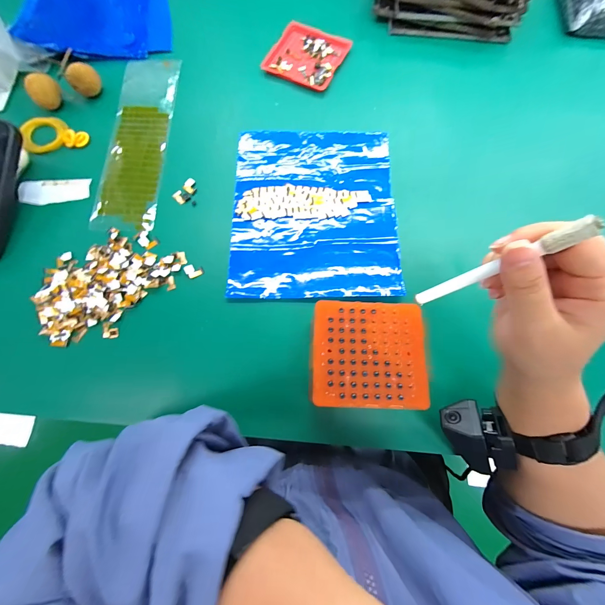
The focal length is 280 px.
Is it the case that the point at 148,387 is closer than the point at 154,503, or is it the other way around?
the point at 154,503

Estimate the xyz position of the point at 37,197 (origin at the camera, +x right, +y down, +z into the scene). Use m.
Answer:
(-0.318, -0.126, 0.333)

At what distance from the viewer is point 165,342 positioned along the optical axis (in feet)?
0.954

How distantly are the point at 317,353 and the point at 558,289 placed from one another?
0.158 metres

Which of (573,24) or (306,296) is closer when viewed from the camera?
(306,296)

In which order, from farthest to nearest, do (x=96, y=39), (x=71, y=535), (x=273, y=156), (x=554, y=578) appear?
1. (x=96, y=39)
2. (x=273, y=156)
3. (x=554, y=578)
4. (x=71, y=535)

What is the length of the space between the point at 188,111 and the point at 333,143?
8.12 inches

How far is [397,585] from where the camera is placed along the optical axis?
0.617 ft

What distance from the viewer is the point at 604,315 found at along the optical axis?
0.485 ft

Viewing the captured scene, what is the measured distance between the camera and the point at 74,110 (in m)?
0.380

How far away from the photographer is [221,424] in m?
0.198

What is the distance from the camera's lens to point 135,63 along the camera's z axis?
15.32 inches

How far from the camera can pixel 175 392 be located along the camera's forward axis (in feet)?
0.912

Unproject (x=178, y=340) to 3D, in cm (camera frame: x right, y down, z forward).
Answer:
(-13.0, 4.0, 29.1)

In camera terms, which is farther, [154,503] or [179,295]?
[179,295]

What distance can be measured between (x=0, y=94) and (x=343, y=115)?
17.93 inches

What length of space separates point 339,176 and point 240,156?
13.0cm

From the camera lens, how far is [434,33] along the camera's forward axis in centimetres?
41.0

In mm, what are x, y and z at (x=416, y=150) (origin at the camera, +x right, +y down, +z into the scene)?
(152, -202, 367)

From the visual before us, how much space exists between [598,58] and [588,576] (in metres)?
0.648

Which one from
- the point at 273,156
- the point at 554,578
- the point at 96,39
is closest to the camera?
the point at 554,578

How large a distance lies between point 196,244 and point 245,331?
0.121 metres

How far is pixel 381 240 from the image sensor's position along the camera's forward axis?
326 mm
